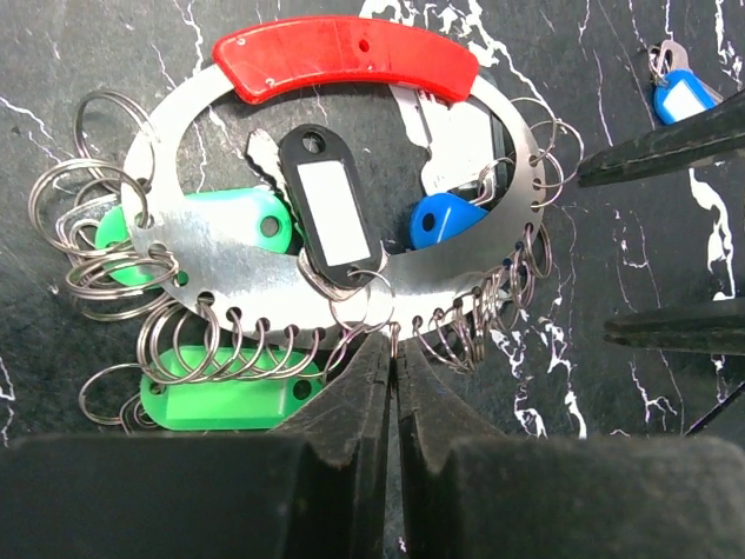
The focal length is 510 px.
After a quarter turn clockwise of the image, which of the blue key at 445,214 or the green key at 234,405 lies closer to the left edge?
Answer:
the green key
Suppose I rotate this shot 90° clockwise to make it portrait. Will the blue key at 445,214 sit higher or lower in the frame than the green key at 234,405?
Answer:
lower
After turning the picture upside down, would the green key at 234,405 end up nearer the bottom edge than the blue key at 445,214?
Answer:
no
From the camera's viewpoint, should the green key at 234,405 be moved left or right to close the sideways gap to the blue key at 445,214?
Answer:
right
